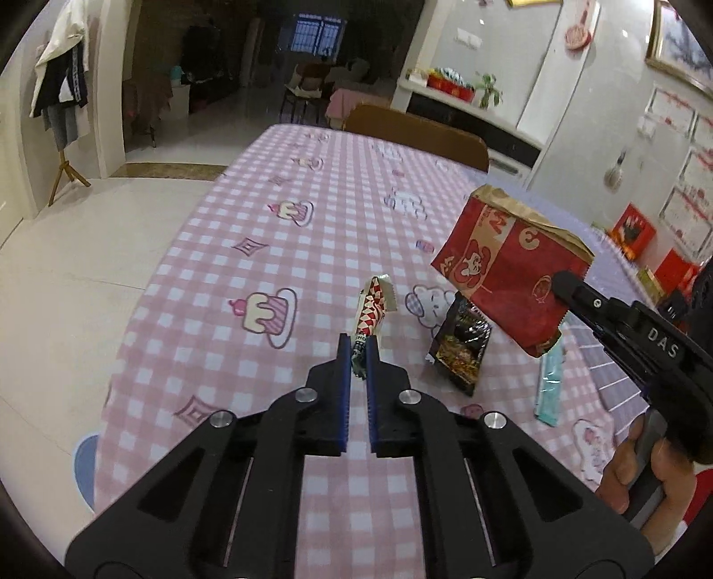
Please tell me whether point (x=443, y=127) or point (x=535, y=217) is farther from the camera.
point (x=443, y=127)
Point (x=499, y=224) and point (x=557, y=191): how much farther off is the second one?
41.4 inches
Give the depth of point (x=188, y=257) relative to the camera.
8.5 inches
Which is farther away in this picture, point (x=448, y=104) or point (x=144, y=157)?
point (x=144, y=157)
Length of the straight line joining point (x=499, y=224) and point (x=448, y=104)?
51.4 inches
